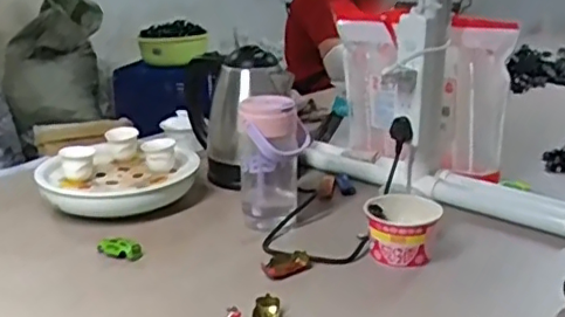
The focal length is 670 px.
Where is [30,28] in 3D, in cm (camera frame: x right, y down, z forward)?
(-93.8, -48.5, 248.2)

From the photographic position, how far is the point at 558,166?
3.332ft

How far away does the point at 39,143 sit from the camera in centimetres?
225.0

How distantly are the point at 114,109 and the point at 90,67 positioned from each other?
180 mm

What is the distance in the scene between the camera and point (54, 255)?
906 millimetres

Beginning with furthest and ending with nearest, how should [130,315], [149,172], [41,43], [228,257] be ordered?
[41,43], [149,172], [228,257], [130,315]

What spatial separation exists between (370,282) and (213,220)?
24.4 cm

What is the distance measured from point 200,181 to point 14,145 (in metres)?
1.514

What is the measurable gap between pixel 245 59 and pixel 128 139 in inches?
9.25

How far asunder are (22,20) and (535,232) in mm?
2146

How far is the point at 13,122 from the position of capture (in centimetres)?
241.2

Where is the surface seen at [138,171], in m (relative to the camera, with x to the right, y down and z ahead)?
(-0.231, 0.021, 1.074)

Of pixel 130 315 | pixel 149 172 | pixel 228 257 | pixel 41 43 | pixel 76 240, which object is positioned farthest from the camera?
pixel 41 43

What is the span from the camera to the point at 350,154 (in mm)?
1121

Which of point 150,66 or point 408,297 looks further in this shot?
point 150,66

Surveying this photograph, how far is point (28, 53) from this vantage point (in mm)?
2451

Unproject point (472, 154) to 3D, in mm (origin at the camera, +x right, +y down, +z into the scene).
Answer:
(289, -5, 1027)

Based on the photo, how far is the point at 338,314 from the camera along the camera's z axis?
29.63 inches

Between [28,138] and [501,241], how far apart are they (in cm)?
202.2

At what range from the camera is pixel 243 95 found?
108.7 cm

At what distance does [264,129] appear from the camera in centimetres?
88.0

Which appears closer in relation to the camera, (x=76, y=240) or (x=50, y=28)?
(x=76, y=240)
